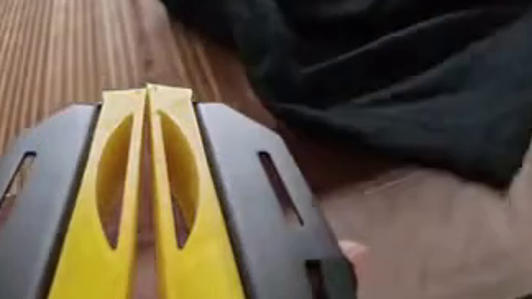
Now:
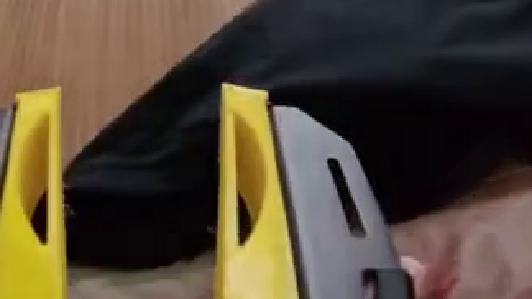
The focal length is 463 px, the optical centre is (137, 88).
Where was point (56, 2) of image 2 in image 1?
out of view
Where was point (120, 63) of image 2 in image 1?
out of view
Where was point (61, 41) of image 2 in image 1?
out of view
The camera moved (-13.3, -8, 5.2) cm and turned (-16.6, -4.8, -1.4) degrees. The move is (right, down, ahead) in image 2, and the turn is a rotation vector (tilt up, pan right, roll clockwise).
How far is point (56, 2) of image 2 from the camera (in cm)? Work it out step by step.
Same point in image 1: out of view, so can't triangulate
Depth ≈ 50.0 cm
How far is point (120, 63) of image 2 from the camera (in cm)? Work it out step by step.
Same point in image 1: out of view, so can't triangulate
Depth ≈ 41.9 cm
